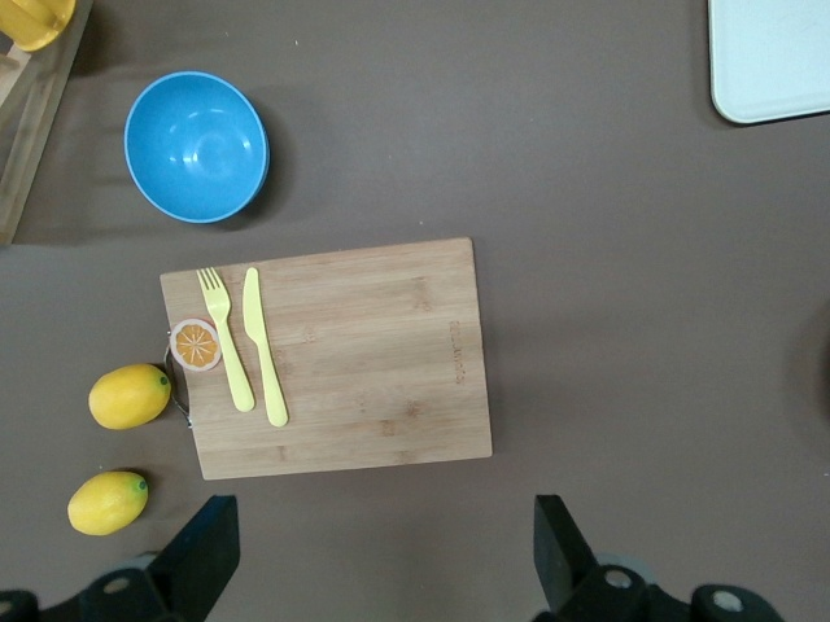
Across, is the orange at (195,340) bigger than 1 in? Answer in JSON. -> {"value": true}
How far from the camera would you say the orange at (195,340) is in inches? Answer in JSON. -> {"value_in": 21.1}
